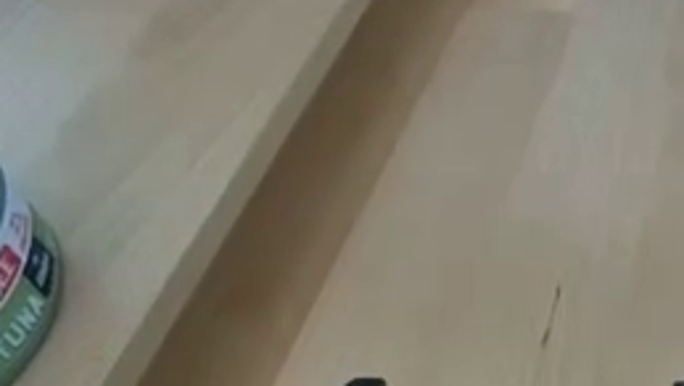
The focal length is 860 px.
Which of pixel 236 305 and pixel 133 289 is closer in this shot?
pixel 133 289

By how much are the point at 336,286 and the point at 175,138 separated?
6.4 cm

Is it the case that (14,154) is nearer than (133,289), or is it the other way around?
(133,289)

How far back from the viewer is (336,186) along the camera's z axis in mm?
296

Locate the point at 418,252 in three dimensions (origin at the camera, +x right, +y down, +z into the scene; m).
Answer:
(0.024, 0.019, 0.266)

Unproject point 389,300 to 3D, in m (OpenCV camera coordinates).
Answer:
(0.015, 0.032, 0.255)

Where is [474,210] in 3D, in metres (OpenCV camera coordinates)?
(0.043, 0.006, 0.271)

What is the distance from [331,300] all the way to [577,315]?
74 mm

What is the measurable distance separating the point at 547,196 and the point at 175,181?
0.113 meters

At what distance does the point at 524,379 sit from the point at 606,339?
2.5cm

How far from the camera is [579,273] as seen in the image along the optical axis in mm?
243

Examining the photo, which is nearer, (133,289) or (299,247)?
(133,289)

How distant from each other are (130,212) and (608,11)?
195 millimetres

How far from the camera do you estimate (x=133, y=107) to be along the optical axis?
10.78 inches

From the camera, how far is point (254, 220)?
0.294 metres

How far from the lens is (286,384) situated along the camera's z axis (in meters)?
0.244

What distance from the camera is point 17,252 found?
0.665ft

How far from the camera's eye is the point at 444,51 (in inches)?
13.11

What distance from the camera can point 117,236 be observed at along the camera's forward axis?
9.25 inches

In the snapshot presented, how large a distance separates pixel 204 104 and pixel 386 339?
89 millimetres

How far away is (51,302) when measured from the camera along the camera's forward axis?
0.700ft
